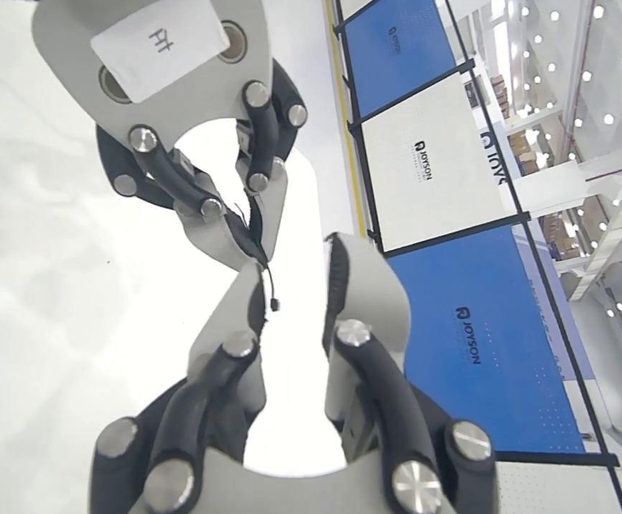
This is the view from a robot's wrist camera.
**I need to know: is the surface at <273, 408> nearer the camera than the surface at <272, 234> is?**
No

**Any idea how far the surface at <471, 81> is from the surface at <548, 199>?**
About 3.05 meters

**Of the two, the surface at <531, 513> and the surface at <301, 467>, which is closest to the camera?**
The surface at <301, 467>

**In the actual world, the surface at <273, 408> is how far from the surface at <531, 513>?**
About 2.06 meters

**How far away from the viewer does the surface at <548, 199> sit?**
About 4.64 meters

